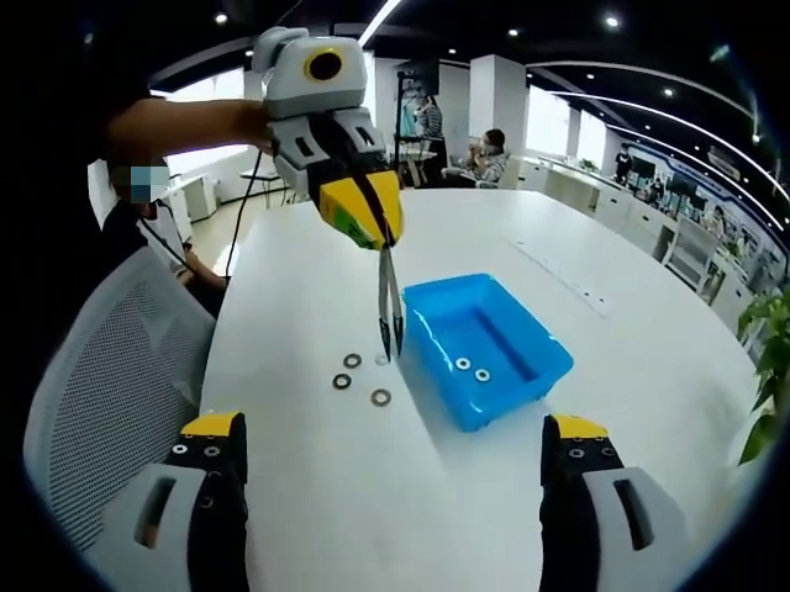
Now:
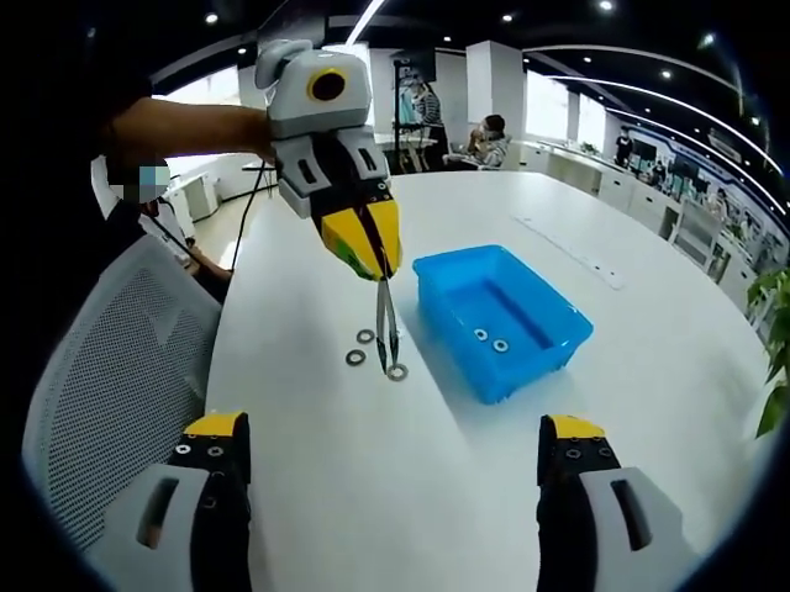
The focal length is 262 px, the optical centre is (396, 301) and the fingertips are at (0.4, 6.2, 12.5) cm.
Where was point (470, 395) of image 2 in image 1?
[450, 423]
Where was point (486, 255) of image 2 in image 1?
[475, 284]
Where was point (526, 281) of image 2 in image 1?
[512, 311]
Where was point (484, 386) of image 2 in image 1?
[463, 415]
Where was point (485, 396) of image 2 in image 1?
[464, 424]
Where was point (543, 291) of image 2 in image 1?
[528, 322]
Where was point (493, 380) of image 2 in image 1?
[472, 410]
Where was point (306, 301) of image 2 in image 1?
[298, 315]
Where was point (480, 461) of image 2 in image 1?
[457, 486]
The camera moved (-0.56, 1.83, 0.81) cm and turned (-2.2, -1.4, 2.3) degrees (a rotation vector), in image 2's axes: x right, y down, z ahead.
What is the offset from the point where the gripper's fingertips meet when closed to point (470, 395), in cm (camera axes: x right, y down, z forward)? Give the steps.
Match in image 1: (450, 423)
Lens distortion: too large to triangulate
Estimated depth: about 21.0 cm
Right of the camera: about 6.4 cm
Down from the camera: about 8.1 cm
From the fingertips = (right, down, depth) - fingertips = (6.4, 8.1, 21.0) - (0.4, 6.2, 12.5) = (6.0, 1.9, 8.5) cm
Between the fingers? no
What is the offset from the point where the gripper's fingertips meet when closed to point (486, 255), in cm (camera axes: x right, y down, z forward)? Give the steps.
Match in image 1: (475, 284)
Lens distortion: too large to triangulate
Estimated depth: about 31.0 cm
Right of the camera: about 11.3 cm
Down from the camera: about -5.7 cm
From the fingertips = (right, down, depth) - fingertips = (11.3, -5.7, 31.0) - (0.4, 6.2, 12.5) = (10.9, -11.9, 18.5) cm
Between the fingers? no
